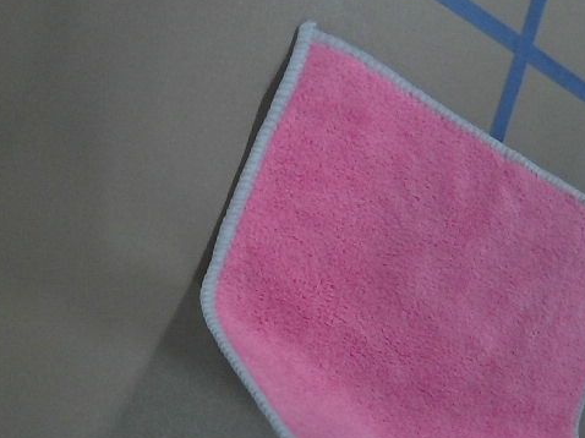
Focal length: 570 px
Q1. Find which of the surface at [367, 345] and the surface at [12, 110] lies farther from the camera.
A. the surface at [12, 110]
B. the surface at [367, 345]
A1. B.

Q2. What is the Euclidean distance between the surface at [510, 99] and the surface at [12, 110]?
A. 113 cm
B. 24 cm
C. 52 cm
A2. B.

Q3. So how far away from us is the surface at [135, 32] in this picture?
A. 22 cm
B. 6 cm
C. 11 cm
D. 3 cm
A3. A.

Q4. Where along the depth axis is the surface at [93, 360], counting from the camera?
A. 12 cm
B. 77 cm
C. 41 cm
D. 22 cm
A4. D.

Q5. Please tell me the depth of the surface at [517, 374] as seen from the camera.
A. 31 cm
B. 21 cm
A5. A.

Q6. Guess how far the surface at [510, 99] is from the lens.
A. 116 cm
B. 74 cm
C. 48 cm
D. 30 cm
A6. D.

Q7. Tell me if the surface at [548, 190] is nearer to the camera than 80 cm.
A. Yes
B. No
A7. A.

